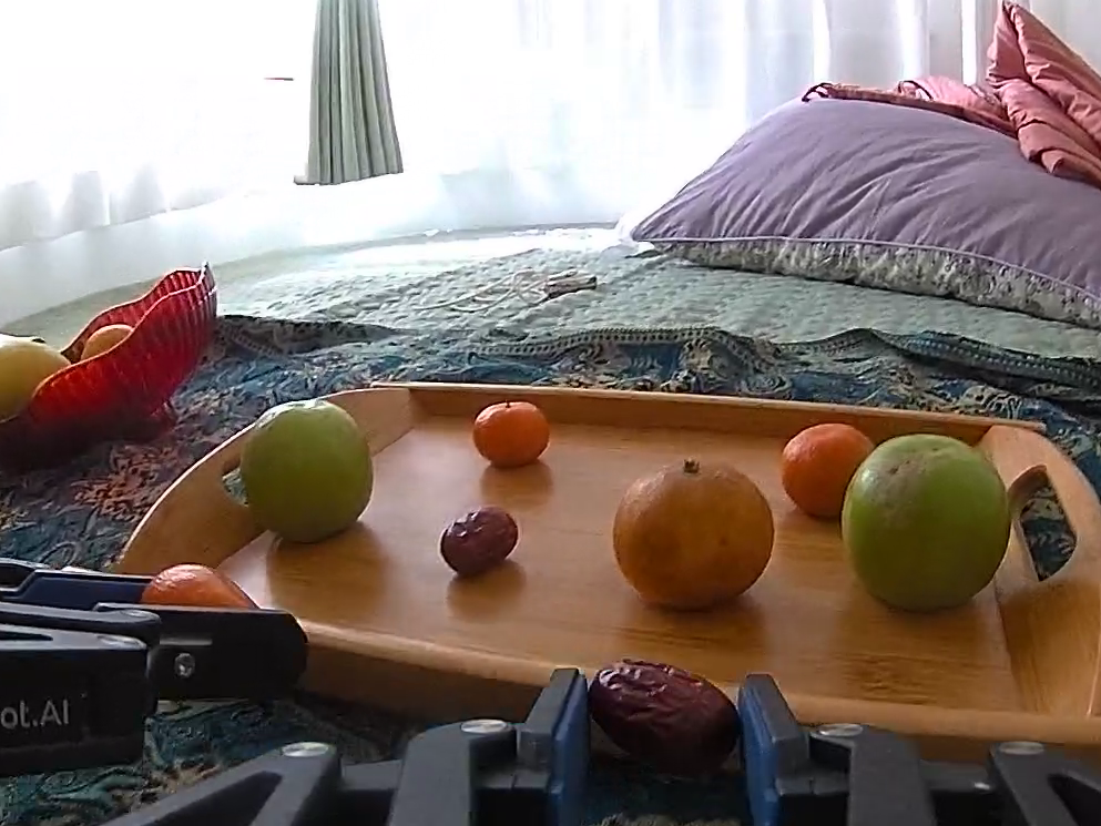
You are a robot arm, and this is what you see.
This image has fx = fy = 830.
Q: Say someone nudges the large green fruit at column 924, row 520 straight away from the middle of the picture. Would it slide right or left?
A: Right
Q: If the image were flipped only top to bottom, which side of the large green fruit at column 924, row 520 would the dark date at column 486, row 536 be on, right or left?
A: Left
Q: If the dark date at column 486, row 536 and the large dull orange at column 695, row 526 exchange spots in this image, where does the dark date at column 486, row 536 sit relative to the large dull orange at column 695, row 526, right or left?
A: Right
